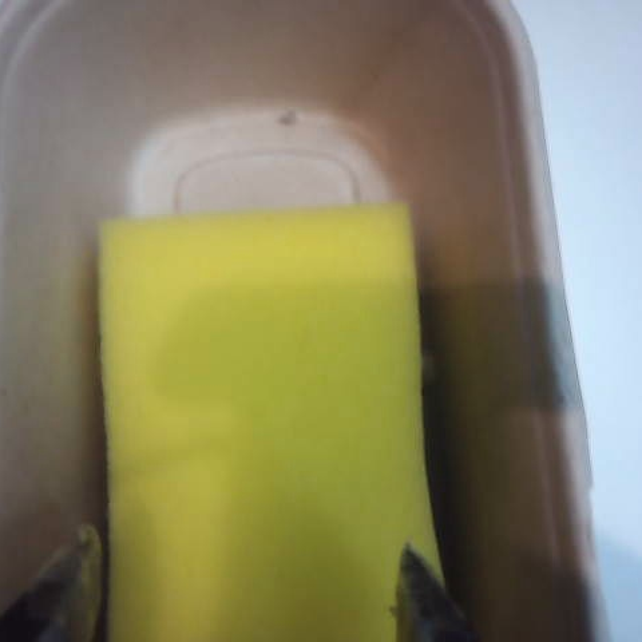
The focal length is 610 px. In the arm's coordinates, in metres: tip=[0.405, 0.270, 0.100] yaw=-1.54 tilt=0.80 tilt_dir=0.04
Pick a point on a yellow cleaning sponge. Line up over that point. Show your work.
Yellow cleaning sponge: pixel (262, 401)
Going straight down, the gripper lands at: (257, 543)
Gap right in the image ~ 0.000 m
Gap up in the image ~ 0.026 m
Image right, in the arm's axes = (cos(yaw), sin(yaw)) = (cos(-1.54), sin(-1.54)) = (0.031, -1.000)
Image up, in the arm's axes = (-sin(yaw), cos(yaw)) = (1.000, 0.031)
Move = gap right * image right + gap up * image up = 0.000 * (0.031, -1.000) + 0.026 * (1.000, 0.031) = (0.026, 0.001) m
Goal = tip + move = (0.405, 0.270) + (0.026, 0.001) = (0.431, 0.271) m
Distance to move = sqrt(0.026**2 + 0.001**2) = 0.026 m
Lined up to begin with (within 0.02 m)? 0.026 >= 0.02, so no
